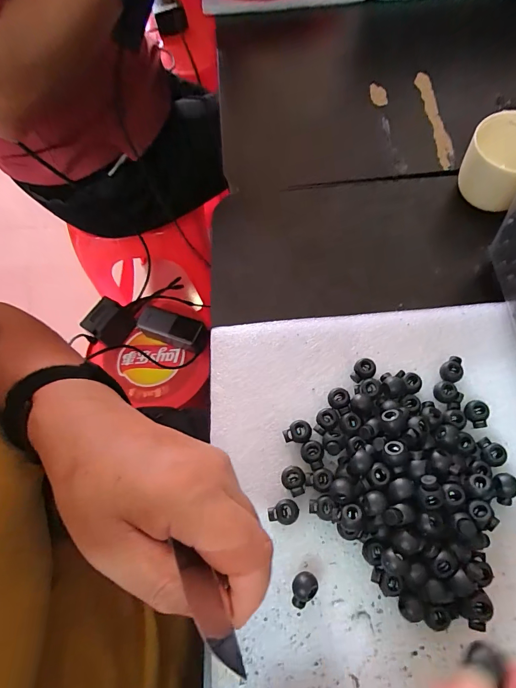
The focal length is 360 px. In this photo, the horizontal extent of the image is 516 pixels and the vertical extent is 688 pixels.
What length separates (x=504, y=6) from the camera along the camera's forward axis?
413 millimetres

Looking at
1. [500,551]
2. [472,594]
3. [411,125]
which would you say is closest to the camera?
[472,594]

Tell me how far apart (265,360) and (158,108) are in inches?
18.56

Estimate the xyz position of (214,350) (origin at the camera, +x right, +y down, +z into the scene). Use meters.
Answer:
(-0.031, 0.010, 0.291)

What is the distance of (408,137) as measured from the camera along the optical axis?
0.490 m

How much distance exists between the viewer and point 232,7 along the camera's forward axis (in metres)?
0.482

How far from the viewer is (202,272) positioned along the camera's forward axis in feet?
2.529

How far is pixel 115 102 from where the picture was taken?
51.7 centimetres

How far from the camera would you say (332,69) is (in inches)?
18.87

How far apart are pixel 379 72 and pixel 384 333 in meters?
0.371

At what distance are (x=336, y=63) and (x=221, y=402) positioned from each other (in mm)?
449

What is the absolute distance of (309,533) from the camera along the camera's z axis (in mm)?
221

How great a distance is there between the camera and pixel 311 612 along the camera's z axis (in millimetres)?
202

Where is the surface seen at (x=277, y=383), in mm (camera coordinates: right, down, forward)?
(18, 33, 272)

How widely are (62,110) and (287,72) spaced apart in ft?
0.920

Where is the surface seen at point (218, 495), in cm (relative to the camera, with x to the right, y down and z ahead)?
(-1.5, 6.6, 14.9)

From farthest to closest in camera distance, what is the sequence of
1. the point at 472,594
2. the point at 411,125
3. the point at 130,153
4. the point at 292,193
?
the point at 130,153 → the point at 411,125 → the point at 292,193 → the point at 472,594

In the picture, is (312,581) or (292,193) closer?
(312,581)

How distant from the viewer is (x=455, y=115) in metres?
0.468

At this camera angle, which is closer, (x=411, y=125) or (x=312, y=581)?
(x=312, y=581)

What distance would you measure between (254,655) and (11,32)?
0.585 metres

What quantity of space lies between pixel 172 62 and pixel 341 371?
0.902m

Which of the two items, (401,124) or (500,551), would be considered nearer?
(500,551)
